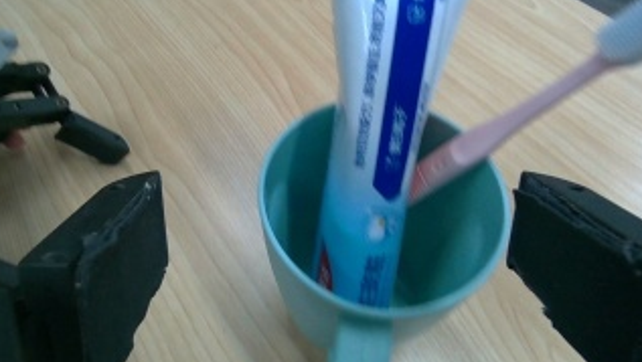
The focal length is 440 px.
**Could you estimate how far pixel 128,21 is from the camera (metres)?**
The estimated depth of pixel 128,21 from the camera is 0.360 meters.

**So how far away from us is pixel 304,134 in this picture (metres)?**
The camera sees pixel 304,134 at a depth of 0.179 meters.

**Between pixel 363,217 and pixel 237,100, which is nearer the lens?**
Looking at pixel 237,100 and pixel 363,217, what sits nearer the lens is pixel 363,217.

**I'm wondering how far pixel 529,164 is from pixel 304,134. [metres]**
The actual distance between pixel 304,134 and pixel 529,164 is close to 0.179 meters.

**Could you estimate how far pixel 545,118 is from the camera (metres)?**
Seen from the camera, pixel 545,118 lies at a depth of 0.313 meters.

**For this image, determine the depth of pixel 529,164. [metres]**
The distance from the camera to pixel 529,164 is 0.289 meters.

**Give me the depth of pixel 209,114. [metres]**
Pixel 209,114 lies at roughly 0.304 meters from the camera.

